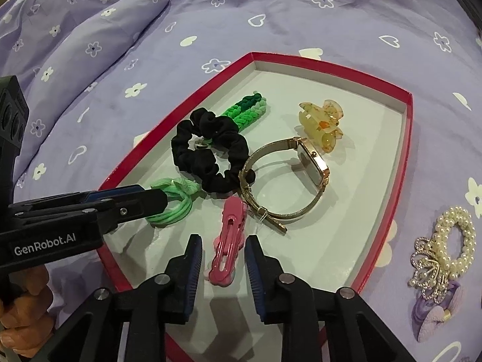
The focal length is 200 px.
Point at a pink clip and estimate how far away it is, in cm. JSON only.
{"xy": [230, 241], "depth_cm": 12.8}
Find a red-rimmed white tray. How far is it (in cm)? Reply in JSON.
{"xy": [225, 349], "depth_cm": 9.9}
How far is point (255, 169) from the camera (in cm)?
16.4
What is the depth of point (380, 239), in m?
0.084
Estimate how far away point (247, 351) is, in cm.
9.5
